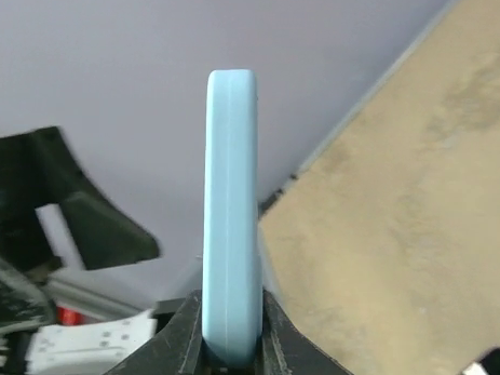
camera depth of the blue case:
10.1 centimetres
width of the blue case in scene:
1.2 centimetres
